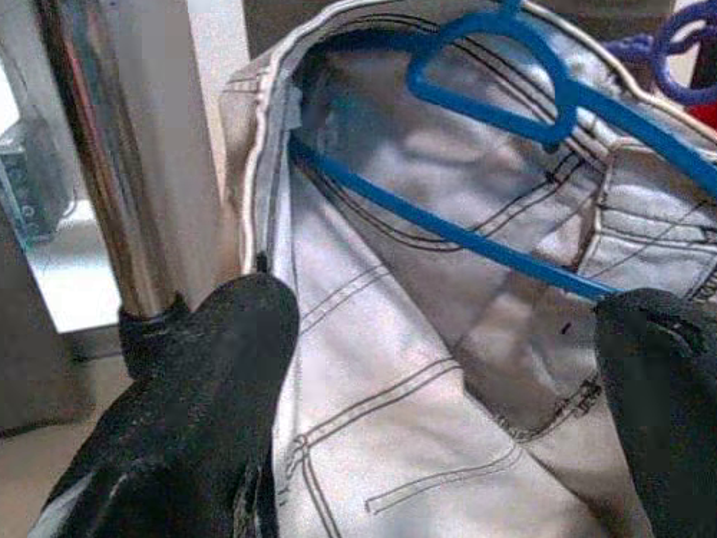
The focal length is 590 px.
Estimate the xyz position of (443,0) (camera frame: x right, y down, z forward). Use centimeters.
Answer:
(3.3, -10.3, 22.2)

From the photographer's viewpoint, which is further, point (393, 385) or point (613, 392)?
point (393, 385)

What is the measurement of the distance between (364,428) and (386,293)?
0.072 meters

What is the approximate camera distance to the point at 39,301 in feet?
3.461

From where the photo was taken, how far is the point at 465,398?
0.301 meters

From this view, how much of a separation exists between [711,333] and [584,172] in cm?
18.4

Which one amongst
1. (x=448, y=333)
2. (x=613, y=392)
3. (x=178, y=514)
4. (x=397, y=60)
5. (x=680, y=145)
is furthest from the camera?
(x=448, y=333)

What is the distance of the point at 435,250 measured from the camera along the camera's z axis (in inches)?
11.66

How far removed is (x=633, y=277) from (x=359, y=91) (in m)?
0.148

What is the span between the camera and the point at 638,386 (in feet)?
0.271

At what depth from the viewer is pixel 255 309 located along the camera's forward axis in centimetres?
9.0

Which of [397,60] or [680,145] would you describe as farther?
[397,60]

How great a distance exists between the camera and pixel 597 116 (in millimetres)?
232

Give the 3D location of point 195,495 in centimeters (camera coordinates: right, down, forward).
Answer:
(-1.8, 2.4, 6.4)

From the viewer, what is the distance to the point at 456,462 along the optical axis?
307 mm

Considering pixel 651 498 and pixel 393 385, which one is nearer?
pixel 651 498

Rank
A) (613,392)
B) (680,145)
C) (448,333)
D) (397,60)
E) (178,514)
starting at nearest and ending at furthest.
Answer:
(178,514)
(613,392)
(680,145)
(397,60)
(448,333)

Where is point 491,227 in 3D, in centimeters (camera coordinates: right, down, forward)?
(6.3, -2.0, 27.2)

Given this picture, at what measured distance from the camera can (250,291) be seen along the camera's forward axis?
0.095 meters

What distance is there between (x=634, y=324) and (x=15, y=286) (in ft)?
3.661

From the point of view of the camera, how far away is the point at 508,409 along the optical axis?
33.3 centimetres

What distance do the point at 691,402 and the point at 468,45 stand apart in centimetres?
20.8
